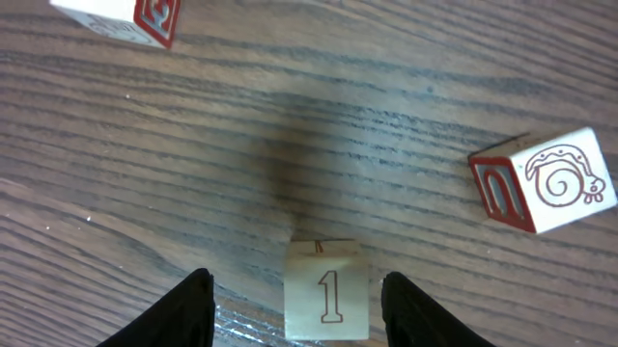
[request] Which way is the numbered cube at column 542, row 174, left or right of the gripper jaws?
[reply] right
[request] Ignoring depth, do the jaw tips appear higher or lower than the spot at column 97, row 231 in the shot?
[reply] lower
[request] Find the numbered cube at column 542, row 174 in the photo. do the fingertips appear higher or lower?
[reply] lower
